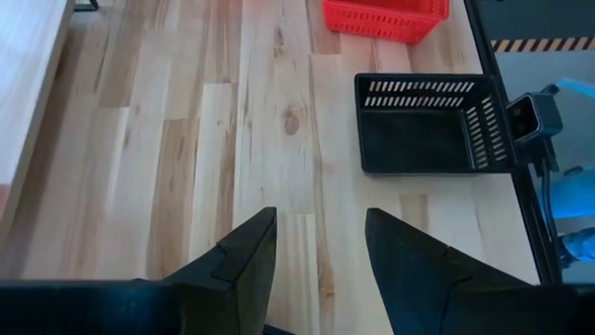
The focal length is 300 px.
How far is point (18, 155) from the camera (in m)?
0.30
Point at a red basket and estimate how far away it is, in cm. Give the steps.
Position in the image: (400, 20)
Endpoints: (325, 21), (439, 21)
Span in the image = 439 - 325 = 114 px
Real span: about 13.7 cm
Depth = focal length * real span / span in the image = 300 * 13.7 / 114 = 36.1 cm
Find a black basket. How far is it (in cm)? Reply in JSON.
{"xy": [434, 129], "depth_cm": 36.4}
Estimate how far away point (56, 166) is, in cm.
34.1
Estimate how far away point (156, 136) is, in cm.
35.5
